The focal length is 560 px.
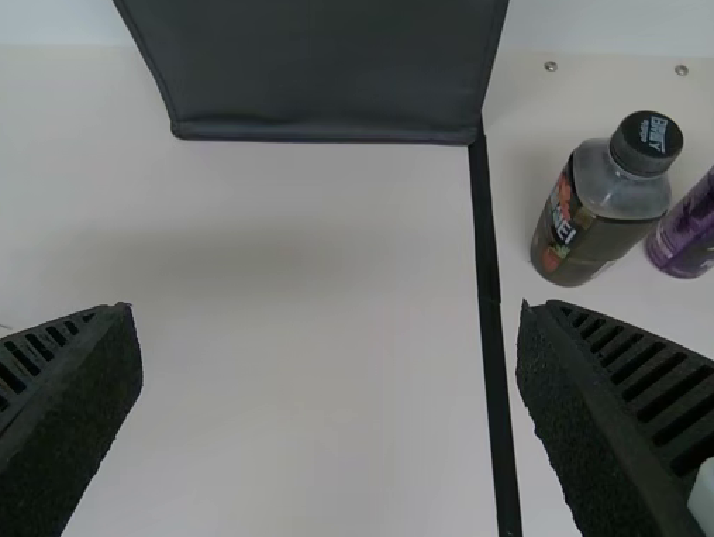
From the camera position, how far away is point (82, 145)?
547 millimetres

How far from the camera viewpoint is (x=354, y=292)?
477 mm

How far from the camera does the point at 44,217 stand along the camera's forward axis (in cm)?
51.0

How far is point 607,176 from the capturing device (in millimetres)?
366

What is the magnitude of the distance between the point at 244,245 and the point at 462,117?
23.8cm

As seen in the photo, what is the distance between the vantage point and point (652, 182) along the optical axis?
36.2 centimetres

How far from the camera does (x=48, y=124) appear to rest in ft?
1.833

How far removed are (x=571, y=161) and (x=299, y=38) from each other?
0.233 metres

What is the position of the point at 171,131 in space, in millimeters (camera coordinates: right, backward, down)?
(-184, -554, -135)

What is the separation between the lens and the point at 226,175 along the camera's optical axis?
531 mm

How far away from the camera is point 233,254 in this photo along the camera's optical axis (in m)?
0.493

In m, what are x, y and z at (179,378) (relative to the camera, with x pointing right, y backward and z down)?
(-0.142, -0.442, 0.088)

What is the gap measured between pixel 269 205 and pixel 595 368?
45.1 centimetres

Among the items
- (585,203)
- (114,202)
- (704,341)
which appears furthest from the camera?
(114,202)

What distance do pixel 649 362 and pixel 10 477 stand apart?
9.3 cm

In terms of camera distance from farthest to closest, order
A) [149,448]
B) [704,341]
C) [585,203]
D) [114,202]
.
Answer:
[114,202] > [704,341] > [149,448] > [585,203]

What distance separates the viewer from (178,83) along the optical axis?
49.7cm

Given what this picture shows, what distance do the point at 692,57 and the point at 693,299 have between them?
304 mm

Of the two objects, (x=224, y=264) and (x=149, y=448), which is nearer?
(x=149, y=448)

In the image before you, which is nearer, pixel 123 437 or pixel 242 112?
pixel 123 437

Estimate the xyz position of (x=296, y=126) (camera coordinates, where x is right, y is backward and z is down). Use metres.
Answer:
(-0.058, -0.541, -0.137)

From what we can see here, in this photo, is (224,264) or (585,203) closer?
(585,203)

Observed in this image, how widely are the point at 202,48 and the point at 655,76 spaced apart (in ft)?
1.547
